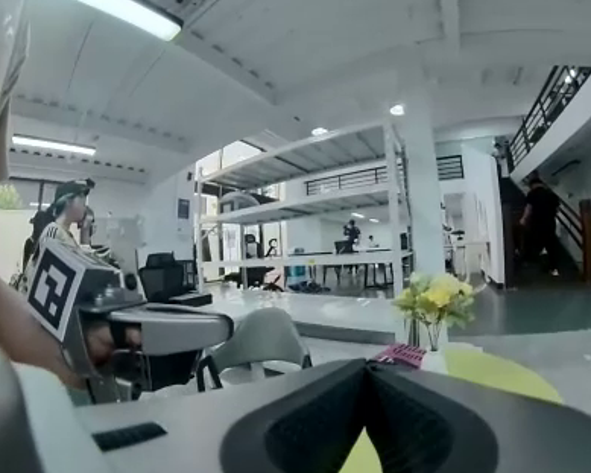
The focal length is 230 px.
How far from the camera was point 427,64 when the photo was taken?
152.9 cm

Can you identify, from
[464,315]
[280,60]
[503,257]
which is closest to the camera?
[464,315]

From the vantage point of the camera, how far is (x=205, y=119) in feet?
10.043

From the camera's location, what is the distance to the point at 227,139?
322.9cm

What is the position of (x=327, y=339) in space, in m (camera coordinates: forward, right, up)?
(2.181, 0.284, -1.042)

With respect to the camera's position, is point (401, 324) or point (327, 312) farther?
point (327, 312)

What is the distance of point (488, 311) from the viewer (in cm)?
183.6

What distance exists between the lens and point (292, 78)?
2.284 metres

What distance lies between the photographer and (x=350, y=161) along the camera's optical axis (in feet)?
6.665

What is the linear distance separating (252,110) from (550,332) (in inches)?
153.84

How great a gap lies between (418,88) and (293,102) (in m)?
1.349

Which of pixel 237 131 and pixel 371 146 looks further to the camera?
pixel 237 131

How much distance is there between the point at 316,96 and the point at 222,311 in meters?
2.191

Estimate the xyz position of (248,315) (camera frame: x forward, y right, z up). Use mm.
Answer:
(1233, -264, -420)

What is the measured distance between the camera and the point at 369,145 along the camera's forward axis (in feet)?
5.424

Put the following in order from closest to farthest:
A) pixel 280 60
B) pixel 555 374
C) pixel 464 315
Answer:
pixel 464 315 → pixel 555 374 → pixel 280 60

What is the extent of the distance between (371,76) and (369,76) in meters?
0.015

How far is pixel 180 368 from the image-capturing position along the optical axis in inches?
8.58

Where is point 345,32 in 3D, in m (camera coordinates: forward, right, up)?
(1.594, 0.315, 1.778)

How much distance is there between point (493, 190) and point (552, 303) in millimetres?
1923

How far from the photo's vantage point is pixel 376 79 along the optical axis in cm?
185.7

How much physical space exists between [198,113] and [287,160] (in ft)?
6.013

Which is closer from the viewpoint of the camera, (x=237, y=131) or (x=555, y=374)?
(x=555, y=374)
